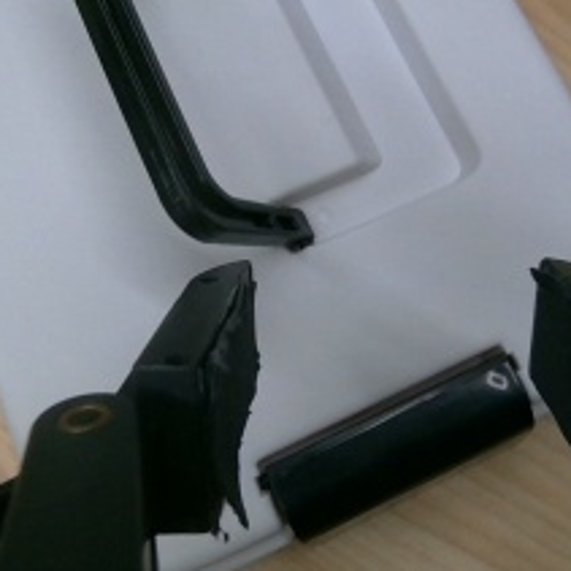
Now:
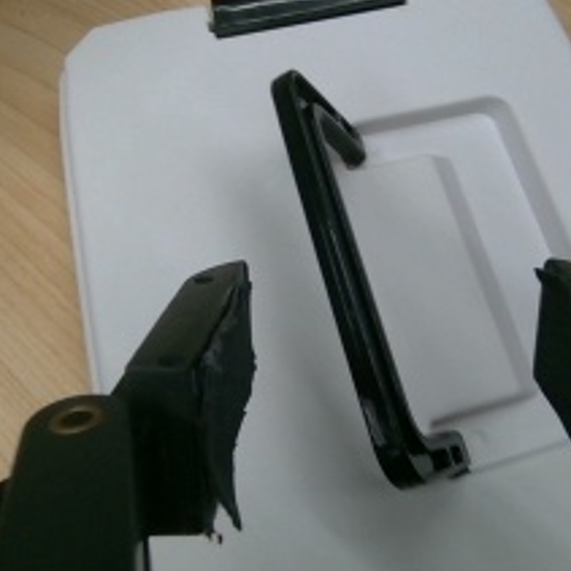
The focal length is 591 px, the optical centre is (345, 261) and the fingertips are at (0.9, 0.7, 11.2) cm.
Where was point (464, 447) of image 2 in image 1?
[304, 222]
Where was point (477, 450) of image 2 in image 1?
[322, 225]
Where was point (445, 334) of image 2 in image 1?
[276, 118]
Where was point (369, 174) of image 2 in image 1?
out of view
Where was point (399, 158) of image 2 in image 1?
out of view
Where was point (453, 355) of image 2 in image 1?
[286, 138]
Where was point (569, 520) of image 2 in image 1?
[415, 276]
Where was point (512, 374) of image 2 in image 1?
[349, 148]
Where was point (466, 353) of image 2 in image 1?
[300, 133]
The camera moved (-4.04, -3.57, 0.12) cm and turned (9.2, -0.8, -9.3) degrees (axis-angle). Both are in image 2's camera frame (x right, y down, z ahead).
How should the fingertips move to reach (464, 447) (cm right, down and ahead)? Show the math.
In image 1: (304, 222)
Lens distortion: small
With the camera's turn undone = (304, 222) rotated by (-9.2, 0.8, 9.3) degrees = (311, 311)
Disparity in x = 311 - 464 = -153 px
Pixels from centre = 311 - 345 = -34 px
Depth = (focal length * move right - pixels from centre * move ahead) / disparity = (591 * (-4.04) - (-34) * 0.12) / (-153) = (-2387.64 - (-4.08)) / (-153) = -2383.56 / (-153) = 15.6 cm
Right of the camera = (x - centre x) * depth / focal length = (464 - 345) * 15.6 / 591 = 3.1 cm
Down from the camera = (y - centre y) * depth / focal length = (447 - 261) * 15.6 / 591 = 4.9 cm
From the fingertips = (right, down, depth) - fingertips = (3.1, 4.9, 15.6) - (0.9, 0.7, 11.2) = (2.2, 4.2, 4.4) cm
Is that point where the fingertips would close? no
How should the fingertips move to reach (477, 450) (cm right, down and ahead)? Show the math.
In image 1: (322, 225)
Lens distortion: small
With the camera's turn undone = (322, 225) rotated by (-9.2, 0.8, 9.3) degrees = (329, 317)
Disparity in x = 329 - 477 = -148 px
Pixels from centre = 329 - 345 = -16 px
Depth = (focal length * move right - pixels from centre * move ahead) / disparity = (591 * (-4.04) - (-16) * 0.12) / (-148) = (-2387.64 - (-1.92)) / (-148) = -2385.72 / (-148) = 16.1 cm
Right of the camera = (x - centre x) * depth / focal length = (477 - 345) * 16.1 / 591 = 3.6 cm
Down from the camera = (y - centre y) * depth / focal length = (450 - 261) * 16.1 / 591 = 5.1 cm
From the fingertips = (right, down, depth) - fingertips = (3.6, 5.1, 16.1) - (0.9, 0.7, 11.2) = (2.7, 4.4, 4.9) cm
Is that point where the fingertips would close? no
